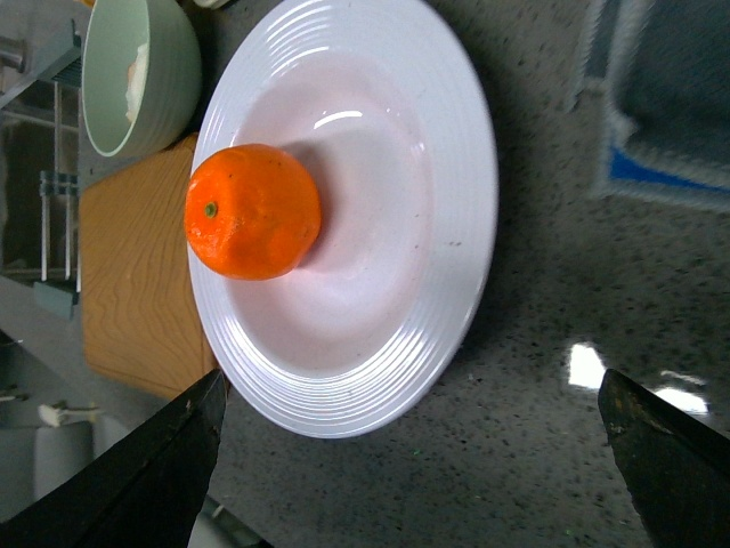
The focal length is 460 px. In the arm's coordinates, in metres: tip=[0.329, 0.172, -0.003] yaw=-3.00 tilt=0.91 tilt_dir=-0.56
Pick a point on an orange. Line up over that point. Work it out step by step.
Orange: pixel (252, 204)
Spot straight below the gripper: (572, 342)
Gap right in the picture ≈ -0.132 m
Gap up in the picture ≈ 0.059 m
Picture right, in the arm's axes = (cos(yaw), sin(yaw)) = (cos(-3.00), sin(-3.00)) = (-0.990, -0.141)
Picture up, in the arm's axes = (-sin(yaw), cos(yaw)) = (0.141, -0.990)
Move = gap right × picture right + gap up × picture up = -0.132 × (-0.990, -0.141) + 0.059 × (0.141, -0.990) = (0.139, -0.040) m
Goal = tip + move = (0.329, 0.172) + (0.139, -0.040) = (0.468, 0.132) m
Distance to move = √(0.139² + (-0.040)²) = 0.145 m
Lined up before moving (within 0.02 m)? 0.145 ≥ 0.02, so no
